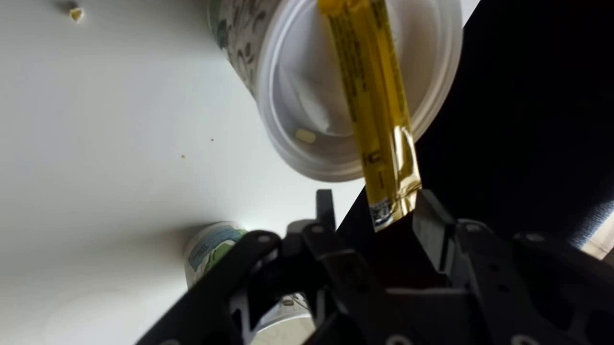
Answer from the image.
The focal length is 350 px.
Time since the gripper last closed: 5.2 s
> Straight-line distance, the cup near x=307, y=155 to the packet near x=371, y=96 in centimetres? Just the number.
3
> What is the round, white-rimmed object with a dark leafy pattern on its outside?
It looks like a disposable cup.
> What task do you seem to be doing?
I seem to be moving a small packet into or out of a cup.
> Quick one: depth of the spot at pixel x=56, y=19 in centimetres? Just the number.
17
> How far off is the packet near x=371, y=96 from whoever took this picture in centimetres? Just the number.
14
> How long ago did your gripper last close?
My gripper last closed 5.2 seconds ago.
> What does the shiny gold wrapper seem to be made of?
It seems to be made of foil or shiny plastic film.
